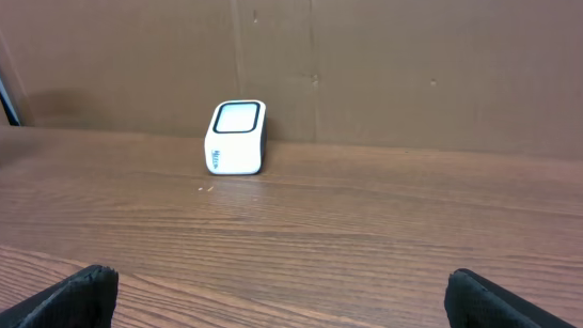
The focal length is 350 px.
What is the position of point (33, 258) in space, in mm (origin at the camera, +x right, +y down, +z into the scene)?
(-305, 111, 399)

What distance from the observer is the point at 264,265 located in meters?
0.370

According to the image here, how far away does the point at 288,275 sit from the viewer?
0.355 m

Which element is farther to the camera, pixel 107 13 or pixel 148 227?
pixel 107 13

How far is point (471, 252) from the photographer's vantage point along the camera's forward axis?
36.8cm

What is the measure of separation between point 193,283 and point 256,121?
290 millimetres

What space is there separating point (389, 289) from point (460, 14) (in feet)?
1.321

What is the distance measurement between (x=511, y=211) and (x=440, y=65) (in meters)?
0.238

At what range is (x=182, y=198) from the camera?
1.650 feet

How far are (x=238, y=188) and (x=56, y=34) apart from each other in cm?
60.0

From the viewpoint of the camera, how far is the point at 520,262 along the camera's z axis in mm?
352

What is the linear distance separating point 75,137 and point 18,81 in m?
0.268

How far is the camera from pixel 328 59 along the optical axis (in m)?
0.584

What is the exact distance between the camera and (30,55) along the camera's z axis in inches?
31.58

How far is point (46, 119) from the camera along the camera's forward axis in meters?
0.877

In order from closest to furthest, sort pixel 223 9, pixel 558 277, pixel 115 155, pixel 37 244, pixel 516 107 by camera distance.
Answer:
pixel 558 277 → pixel 37 244 → pixel 516 107 → pixel 223 9 → pixel 115 155

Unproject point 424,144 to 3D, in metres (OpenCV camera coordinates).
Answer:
(0.227, -0.033, 0.598)

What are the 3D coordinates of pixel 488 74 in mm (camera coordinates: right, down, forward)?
(295, -135, 521)

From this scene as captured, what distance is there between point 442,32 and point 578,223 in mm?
305

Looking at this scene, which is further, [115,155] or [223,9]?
[115,155]

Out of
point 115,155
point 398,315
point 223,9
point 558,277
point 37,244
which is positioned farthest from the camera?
point 115,155

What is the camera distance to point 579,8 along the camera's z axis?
1.497ft

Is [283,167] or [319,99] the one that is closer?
[283,167]
